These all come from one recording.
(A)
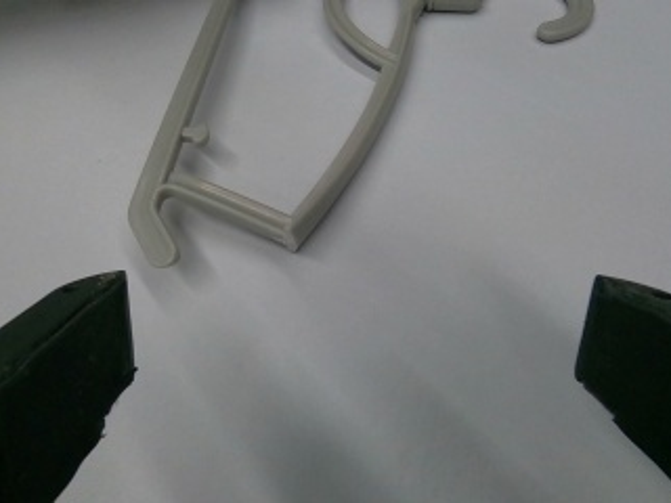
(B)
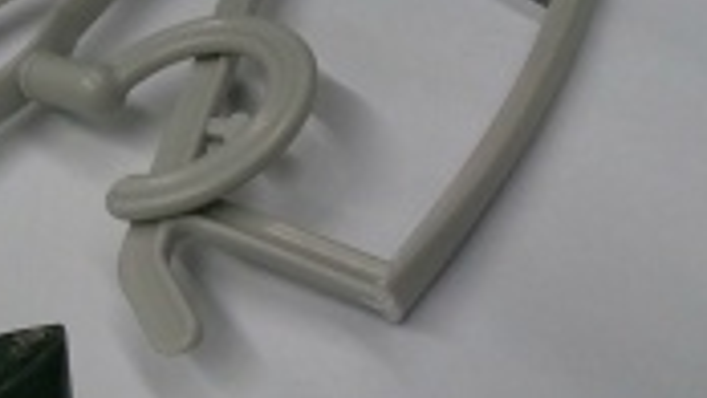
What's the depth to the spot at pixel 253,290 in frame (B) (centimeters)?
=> about 19.2 centimeters
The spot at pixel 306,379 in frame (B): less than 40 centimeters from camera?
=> yes
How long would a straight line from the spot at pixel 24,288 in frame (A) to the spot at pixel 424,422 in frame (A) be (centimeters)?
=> about 14.3 centimeters
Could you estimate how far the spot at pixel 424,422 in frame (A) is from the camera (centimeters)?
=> about 13.0 centimeters
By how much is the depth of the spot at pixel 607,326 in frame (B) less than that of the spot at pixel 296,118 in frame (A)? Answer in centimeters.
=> 2.8 centimeters
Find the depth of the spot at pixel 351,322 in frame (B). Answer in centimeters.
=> about 18.2 centimeters
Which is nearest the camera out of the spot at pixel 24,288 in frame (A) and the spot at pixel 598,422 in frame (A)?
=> the spot at pixel 598,422 in frame (A)
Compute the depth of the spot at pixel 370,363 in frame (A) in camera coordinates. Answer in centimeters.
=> about 14.0 centimeters
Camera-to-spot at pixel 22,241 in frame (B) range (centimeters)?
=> about 21.5 centimeters
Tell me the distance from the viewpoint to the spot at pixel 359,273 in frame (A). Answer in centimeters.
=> about 15.6 centimeters
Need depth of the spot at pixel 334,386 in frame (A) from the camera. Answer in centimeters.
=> about 13.6 centimeters
